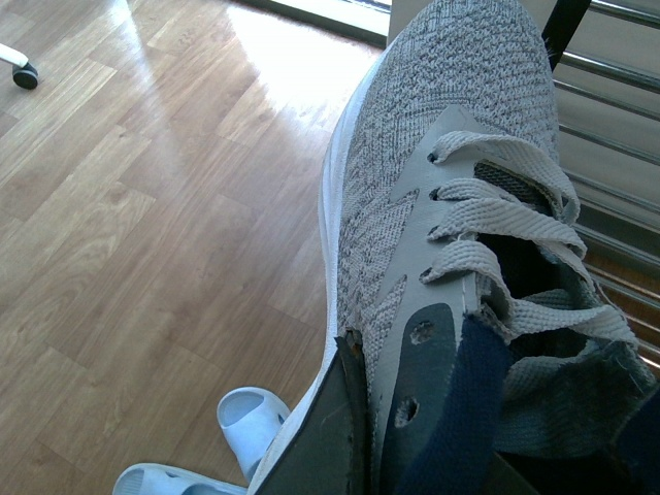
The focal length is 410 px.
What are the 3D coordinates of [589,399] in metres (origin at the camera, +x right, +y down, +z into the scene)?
(0.054, 0.030, 0.085)

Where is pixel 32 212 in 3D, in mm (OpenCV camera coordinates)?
(-575, -79, 789)

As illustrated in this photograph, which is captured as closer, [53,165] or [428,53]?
[428,53]

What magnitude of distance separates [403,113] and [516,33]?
54 mm

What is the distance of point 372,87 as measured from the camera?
0.136 metres

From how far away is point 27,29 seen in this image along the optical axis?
1047mm

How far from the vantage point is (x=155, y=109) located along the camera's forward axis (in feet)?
2.960

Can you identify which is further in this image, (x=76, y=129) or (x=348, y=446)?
(x=76, y=129)

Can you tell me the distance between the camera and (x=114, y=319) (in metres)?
0.688

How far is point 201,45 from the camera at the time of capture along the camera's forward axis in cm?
99.7

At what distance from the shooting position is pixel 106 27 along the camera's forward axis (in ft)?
3.412

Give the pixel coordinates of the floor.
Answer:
(124, 207)

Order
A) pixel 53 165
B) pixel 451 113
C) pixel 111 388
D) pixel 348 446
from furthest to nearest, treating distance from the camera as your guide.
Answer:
pixel 53 165, pixel 111 388, pixel 451 113, pixel 348 446

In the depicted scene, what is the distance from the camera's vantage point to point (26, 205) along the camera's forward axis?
2.617 feet

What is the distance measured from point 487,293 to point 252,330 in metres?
0.629

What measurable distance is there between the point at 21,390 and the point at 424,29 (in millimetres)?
780

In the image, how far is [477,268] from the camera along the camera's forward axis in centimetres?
7.2

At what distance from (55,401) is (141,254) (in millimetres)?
268
